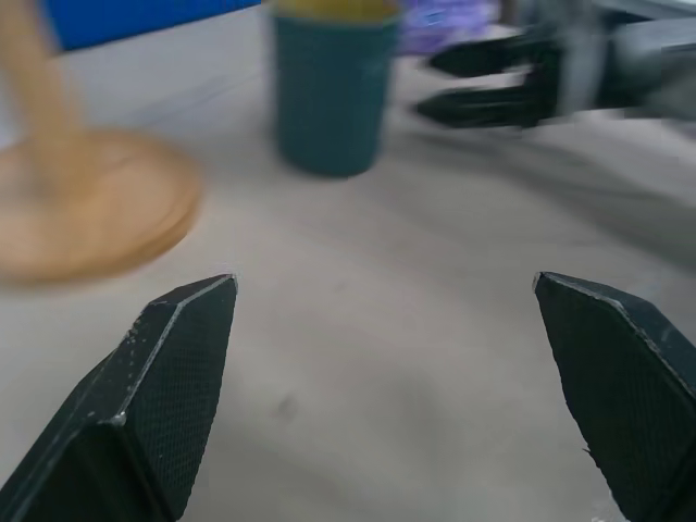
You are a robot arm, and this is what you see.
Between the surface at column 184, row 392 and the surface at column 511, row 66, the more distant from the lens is the surface at column 511, row 66.
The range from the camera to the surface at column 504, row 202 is 0.275 m.
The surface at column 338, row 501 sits 0.132 m from the camera.
